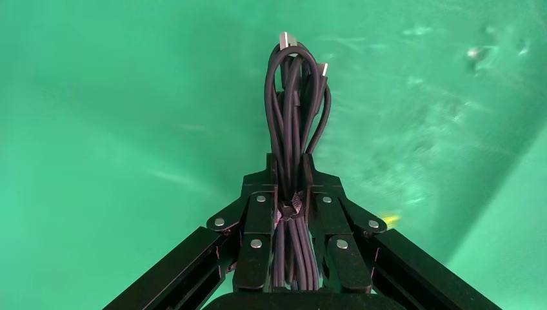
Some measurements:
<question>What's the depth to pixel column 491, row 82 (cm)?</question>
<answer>About 17.2 cm</answer>
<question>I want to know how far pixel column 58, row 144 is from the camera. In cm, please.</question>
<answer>About 21.5 cm</answer>
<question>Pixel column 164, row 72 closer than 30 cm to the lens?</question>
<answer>Yes</answer>
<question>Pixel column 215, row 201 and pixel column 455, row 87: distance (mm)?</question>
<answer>About 178 mm</answer>
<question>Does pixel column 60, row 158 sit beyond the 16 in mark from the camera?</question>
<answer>No</answer>
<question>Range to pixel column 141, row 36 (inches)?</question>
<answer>About 7.5 in</answer>
